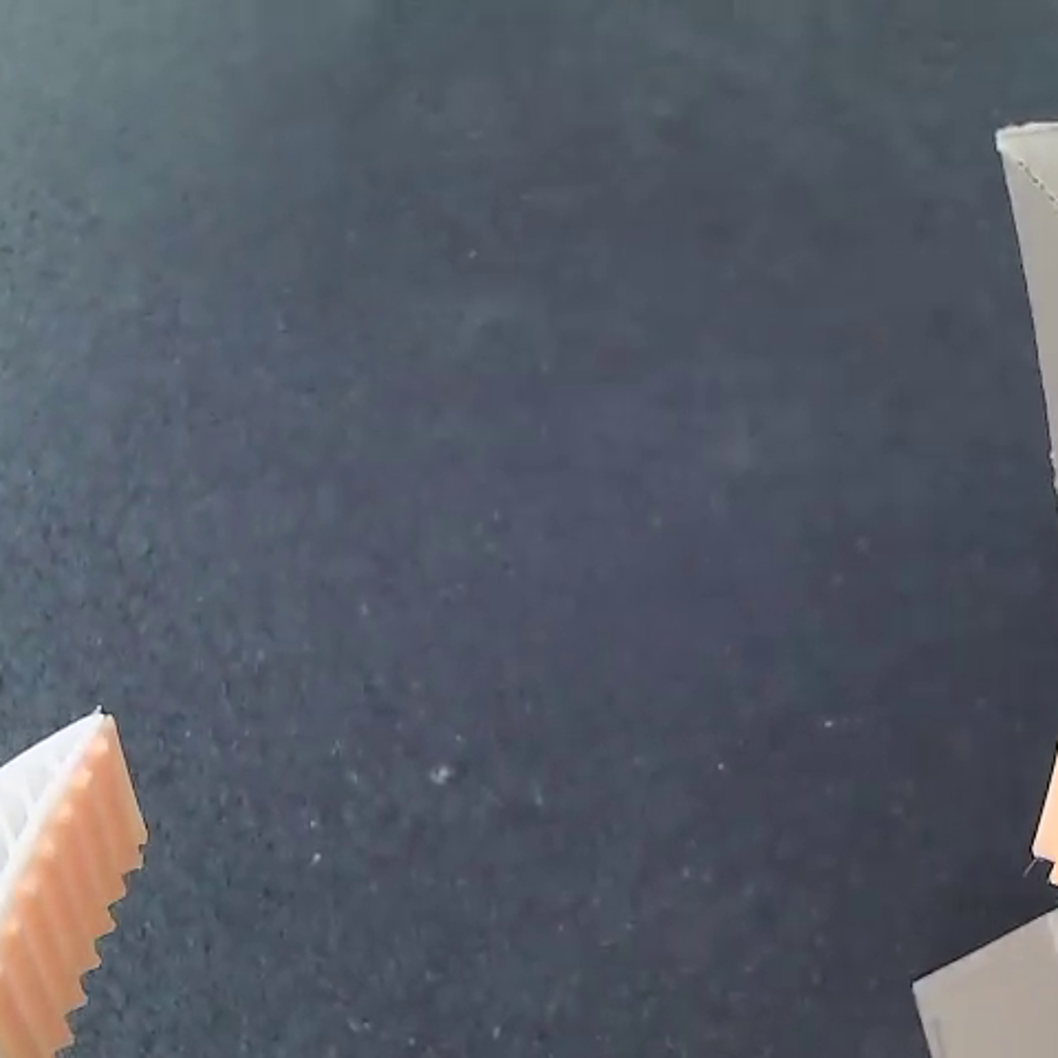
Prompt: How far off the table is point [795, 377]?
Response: It's 0.0 in up.

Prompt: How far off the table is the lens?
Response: It's 10.8 in up.

